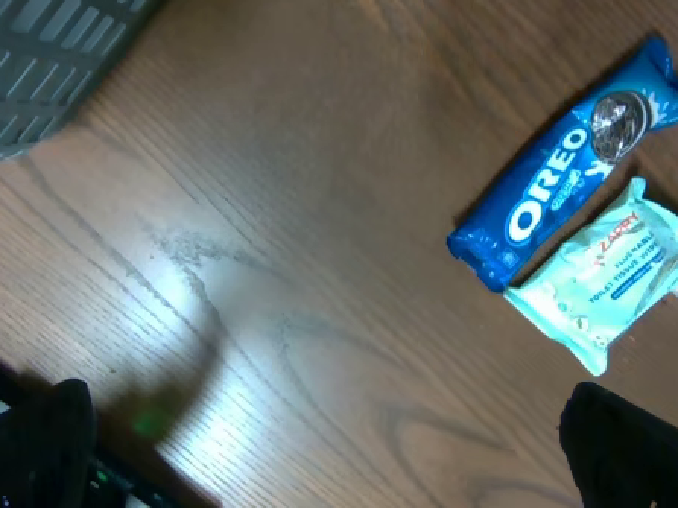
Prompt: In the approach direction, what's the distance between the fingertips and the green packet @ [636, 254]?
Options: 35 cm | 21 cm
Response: 21 cm

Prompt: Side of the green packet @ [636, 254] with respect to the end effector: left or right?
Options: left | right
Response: right

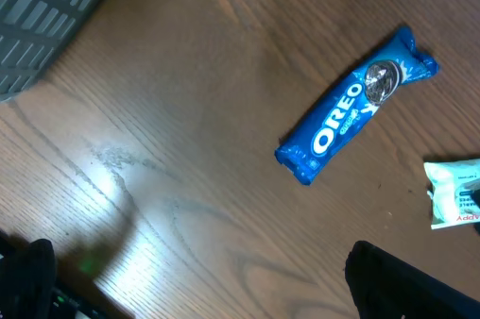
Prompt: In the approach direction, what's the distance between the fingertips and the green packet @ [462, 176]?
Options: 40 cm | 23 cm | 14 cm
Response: 23 cm

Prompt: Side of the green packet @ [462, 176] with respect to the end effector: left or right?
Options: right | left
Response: right

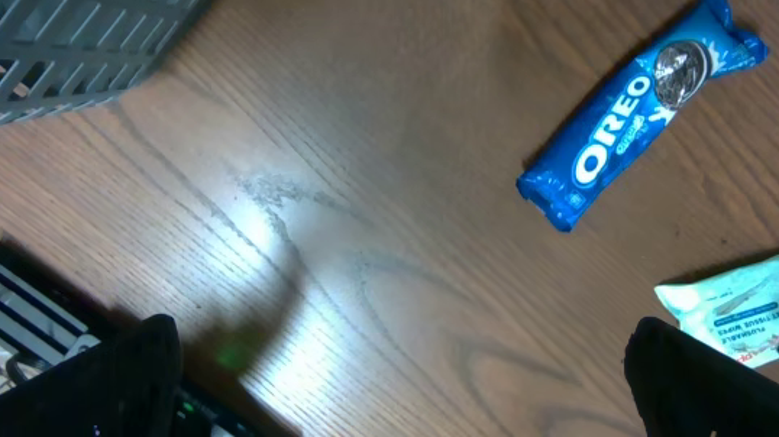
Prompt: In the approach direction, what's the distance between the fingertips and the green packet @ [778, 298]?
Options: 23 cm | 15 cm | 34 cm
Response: 23 cm

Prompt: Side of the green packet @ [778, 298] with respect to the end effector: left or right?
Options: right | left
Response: right

